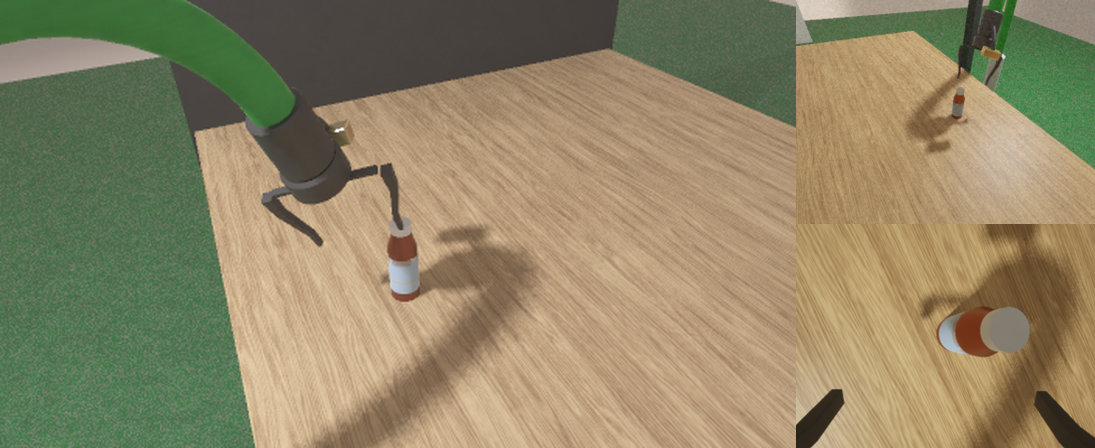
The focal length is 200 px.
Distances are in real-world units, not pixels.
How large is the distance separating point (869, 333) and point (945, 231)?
15.4cm

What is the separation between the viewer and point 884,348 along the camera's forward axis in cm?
23.0

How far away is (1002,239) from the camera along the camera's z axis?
272mm

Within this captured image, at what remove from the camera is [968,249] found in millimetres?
259

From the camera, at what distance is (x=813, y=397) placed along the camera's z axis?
211 millimetres

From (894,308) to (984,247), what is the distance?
5.54 inches

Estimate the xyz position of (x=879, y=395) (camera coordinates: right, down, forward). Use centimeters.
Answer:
(-7.4, 6.7, 22.8)

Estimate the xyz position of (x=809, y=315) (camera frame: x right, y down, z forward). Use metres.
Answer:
(-0.141, -0.021, 0.211)

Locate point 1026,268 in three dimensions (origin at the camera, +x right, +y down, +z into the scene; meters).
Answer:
(0.111, -0.093, 0.281)

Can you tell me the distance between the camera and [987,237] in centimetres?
26.6

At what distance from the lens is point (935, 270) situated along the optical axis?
0.247m

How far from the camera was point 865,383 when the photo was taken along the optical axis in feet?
0.736

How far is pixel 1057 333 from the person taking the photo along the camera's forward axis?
29.4 cm

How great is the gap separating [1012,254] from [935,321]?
14.1cm

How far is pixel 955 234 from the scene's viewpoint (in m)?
0.255

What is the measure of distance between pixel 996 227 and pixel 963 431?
267 millimetres
